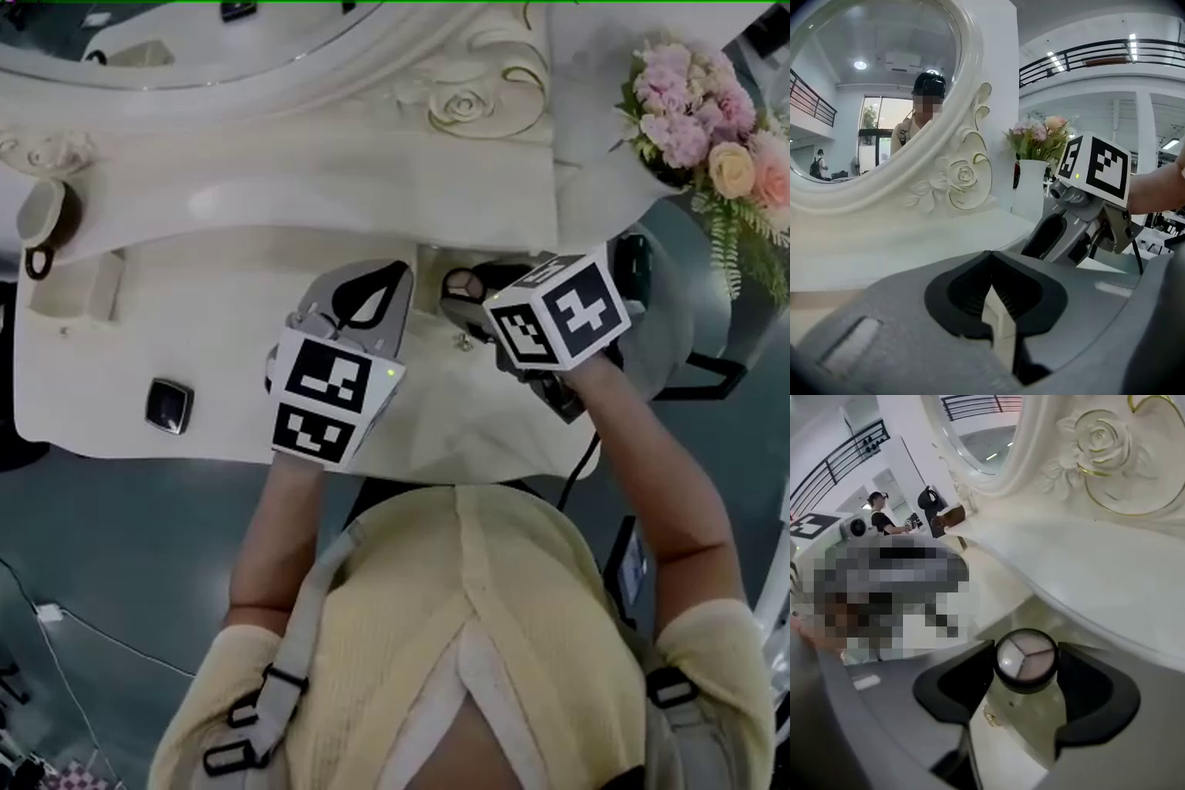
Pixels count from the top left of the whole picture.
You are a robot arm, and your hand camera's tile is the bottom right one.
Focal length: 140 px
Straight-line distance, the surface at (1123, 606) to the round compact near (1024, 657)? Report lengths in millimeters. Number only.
77

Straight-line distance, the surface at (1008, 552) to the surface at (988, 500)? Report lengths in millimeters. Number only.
276

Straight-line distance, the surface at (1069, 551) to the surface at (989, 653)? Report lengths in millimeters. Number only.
123

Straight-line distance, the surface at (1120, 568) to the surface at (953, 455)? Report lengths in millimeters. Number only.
539

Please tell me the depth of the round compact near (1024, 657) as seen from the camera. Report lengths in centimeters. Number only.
9.2

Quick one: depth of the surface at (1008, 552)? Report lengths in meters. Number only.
0.180

